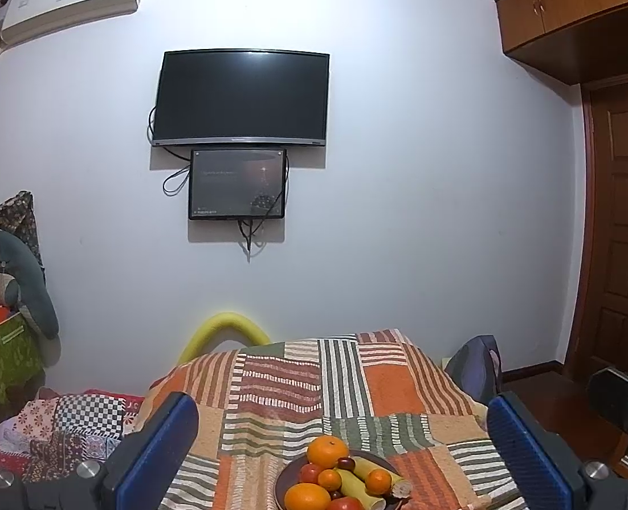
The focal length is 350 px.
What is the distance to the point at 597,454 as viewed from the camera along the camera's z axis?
3.407 feet

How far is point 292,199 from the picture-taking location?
1.477 meters

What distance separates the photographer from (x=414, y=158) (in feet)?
5.116

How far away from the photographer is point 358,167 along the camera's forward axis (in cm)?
151.4

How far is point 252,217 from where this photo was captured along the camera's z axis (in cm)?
138.2

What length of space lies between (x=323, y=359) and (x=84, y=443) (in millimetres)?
689

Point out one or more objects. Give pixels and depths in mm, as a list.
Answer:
- TV (242, 98): 1322 mm
- cloth-covered table (286, 372): 740 mm

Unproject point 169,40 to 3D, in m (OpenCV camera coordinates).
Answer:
(-0.671, -0.992, 1.282)

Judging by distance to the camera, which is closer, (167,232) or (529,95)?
(167,232)

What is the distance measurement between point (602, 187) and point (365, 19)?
1.674 metres

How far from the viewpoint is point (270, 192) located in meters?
1.377

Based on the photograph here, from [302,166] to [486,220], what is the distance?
0.986 metres

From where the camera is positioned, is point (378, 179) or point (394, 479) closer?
point (394, 479)

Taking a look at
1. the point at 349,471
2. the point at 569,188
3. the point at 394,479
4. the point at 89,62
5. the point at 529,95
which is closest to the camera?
the point at 394,479

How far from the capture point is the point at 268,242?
1478 mm

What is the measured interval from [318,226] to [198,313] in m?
0.641

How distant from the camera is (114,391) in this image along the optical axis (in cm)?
139.4

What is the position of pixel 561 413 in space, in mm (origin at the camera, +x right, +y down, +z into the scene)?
(1380, 859, 1452)
